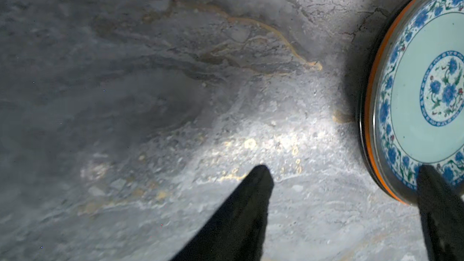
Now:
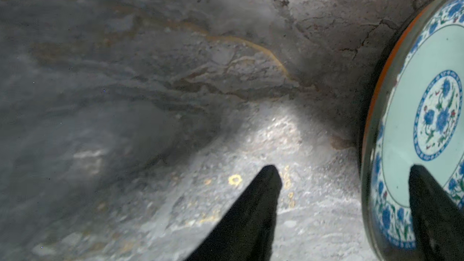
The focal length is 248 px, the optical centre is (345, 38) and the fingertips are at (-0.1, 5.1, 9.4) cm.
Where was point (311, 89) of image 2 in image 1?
[315, 67]
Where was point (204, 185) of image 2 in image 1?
[225, 146]
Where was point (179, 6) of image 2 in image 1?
out of view
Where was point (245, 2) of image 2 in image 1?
out of view
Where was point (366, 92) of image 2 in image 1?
[364, 72]
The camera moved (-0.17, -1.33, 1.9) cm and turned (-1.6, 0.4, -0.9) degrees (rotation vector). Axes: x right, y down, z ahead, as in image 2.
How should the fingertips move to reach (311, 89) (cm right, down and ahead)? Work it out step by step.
Match in image 1: (315, 67)
Lens distortion: small
With the camera's turn undone = (315, 67) rotated by (1.6, -0.4, 0.9) degrees = (313, 60)
Shift in y = 60 - 89 = -29 px
Pixels from centre = 60 - 38 = 22 px
Depth = (focal length · move down - pixels from centre · move ahead) / shift = (248 · (-1.33) - 22 · 1.9) / (-29) = (-329.84 - 41.8) / (-29) = -371.64 / (-29) = 12.8 cm
Right of the camera = (x - centre x) · depth / focal length = (311 - 345) · 12.8 / 248 = -1.8 cm
Down from the camera = (y - centre y) · depth / focal length = (89 - 38) · 12.8 / 248 = 2.6 cm
From the fingertips = (right, down, depth) - fingertips = (-1.8, 2.6, 12.8) - (-0.1, 5.1, 9.4) = (-1.7, -2.5, 3.4) cm
Is that point where the fingertips would close? no
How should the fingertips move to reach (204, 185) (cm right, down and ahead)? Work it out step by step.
Match in image 1: (225, 146)
Lens distortion: small
With the camera's turn undone = (225, 146) rotated by (1.6, -0.4, 0.9) degrees = (223, 136)
Shift in y = 136 - 185 = -49 px
Pixels from centre = 136 - 38 = 98 px
Depth = (focal length · move down - pixels from centre · move ahead) / shift = (248 · (-1.33) - 98 · 1.9) / (-49) = (-329.84 - 186.2) / (-49) = -516.04 / (-49) = 10.5 cm
Right of the camera ≈ -6.0 cm
Down from the camera ≈ 5.9 cm
From the fingertips = (right, down, depth) - fingertips = (-6.0, 5.9, 10.5) - (-0.1, 5.1, 9.4) = (-5.9, 0.8, 1.1) cm
Is that point where the fingertips would close? no
